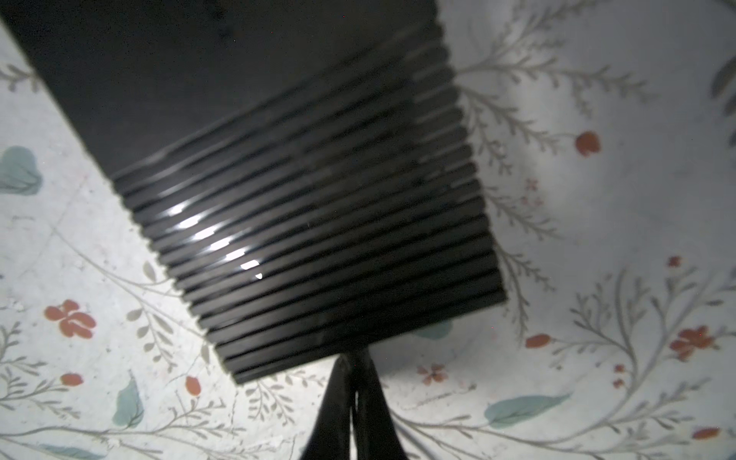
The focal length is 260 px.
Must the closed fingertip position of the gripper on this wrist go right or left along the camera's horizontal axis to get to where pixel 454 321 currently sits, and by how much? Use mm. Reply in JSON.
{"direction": "right", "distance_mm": 35}

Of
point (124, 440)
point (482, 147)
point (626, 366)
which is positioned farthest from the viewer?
point (124, 440)

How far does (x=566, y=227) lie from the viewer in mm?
76

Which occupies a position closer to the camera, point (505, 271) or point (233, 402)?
point (505, 271)

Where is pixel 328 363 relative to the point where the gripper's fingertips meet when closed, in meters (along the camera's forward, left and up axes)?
(0.001, 0.009, 0.002)

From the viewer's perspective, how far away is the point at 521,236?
7.7 centimetres

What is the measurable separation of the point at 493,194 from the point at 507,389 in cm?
7.2

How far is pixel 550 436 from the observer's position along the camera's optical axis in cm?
10.4

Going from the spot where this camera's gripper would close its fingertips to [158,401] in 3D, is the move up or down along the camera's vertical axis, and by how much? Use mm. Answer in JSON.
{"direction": "down", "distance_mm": 17}

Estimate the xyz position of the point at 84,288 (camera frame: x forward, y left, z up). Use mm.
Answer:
(89, 93, -21)

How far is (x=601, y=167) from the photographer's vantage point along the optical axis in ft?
0.230

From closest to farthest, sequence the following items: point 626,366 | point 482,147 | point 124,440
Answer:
point 482,147, point 626,366, point 124,440

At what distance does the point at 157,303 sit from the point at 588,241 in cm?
14.0

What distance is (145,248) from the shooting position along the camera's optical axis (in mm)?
83

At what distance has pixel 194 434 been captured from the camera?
11.1 centimetres

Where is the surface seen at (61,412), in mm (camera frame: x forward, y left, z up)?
(110, 124, -75)

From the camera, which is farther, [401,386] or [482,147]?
[401,386]

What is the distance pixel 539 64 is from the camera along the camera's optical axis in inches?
2.48

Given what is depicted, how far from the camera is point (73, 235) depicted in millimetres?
82

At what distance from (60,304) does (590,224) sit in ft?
0.576

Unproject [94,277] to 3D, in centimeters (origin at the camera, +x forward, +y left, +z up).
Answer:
(8.7, 8.7, -1.7)

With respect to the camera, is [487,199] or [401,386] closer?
[487,199]

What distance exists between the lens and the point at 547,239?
0.077 meters

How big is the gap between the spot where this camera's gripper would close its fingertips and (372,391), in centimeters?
2.2

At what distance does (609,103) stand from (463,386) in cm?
9.4

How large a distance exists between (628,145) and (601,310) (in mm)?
49

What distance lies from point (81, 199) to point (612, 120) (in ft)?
0.495
